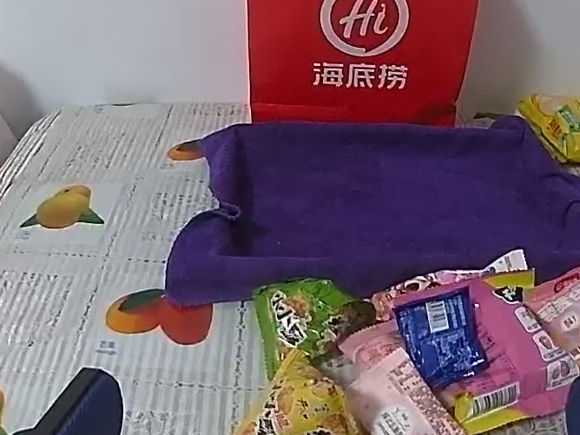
(1) what depth is the purple towel at pixel (365, 208) at
(in centimeters) Number only.
Solution: 49.2
(2) Test: the blue packet at pixel (438, 326) width greater than 6 centimetres?
Solution: no
(3) Looking at this photo, what's the depth of the green packet at pixel (307, 314)? (in centimeters) Number only.
Solution: 34.7
